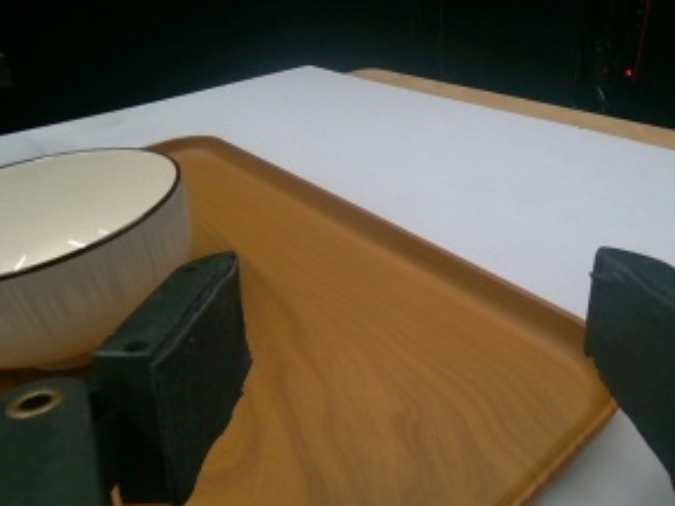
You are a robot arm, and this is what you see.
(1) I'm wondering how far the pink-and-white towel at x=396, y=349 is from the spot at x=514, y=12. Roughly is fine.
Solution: Not in view.
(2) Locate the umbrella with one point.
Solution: Not visible.
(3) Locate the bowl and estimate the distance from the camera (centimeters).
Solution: x=29, y=251, 25 cm
